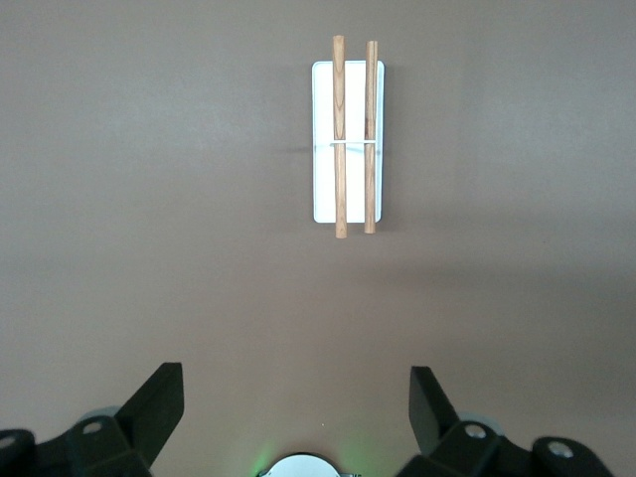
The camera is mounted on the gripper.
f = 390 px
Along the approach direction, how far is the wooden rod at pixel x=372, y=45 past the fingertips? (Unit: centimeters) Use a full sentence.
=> The along-axis distance from the fingertips to the wooden rod at pixel x=372, y=45 works out to 33.2 centimeters.
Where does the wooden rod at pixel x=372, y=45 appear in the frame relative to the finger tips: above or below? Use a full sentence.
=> The wooden rod at pixel x=372, y=45 appears above the finger tips in the frame.
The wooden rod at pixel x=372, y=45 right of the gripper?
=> Yes
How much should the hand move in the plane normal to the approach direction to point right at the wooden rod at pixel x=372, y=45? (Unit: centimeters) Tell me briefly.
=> Go 7.2 centimeters right and 27.7 centimeters up.
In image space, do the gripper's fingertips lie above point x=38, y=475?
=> Yes.
